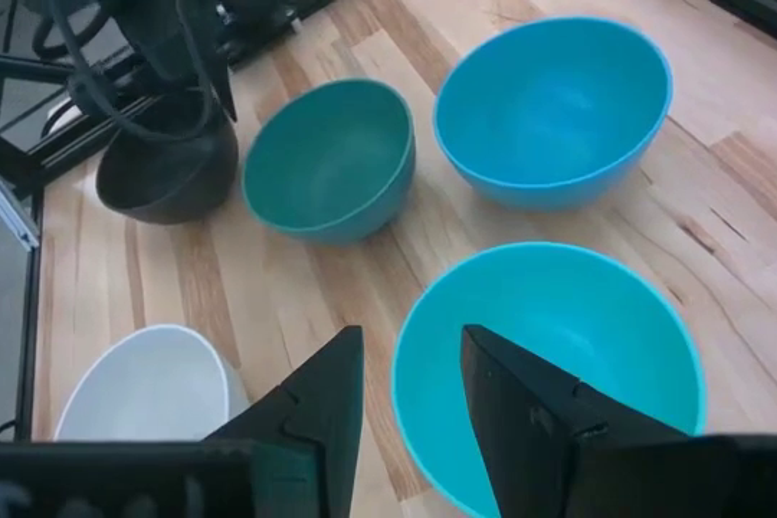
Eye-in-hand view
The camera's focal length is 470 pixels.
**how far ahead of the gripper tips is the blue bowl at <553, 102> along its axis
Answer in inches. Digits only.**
11.7

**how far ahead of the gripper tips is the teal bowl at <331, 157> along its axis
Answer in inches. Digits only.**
13.7

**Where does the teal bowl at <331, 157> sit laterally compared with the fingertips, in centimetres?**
left 4.4

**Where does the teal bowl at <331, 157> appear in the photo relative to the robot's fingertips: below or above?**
above

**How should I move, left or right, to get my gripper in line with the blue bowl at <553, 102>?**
right

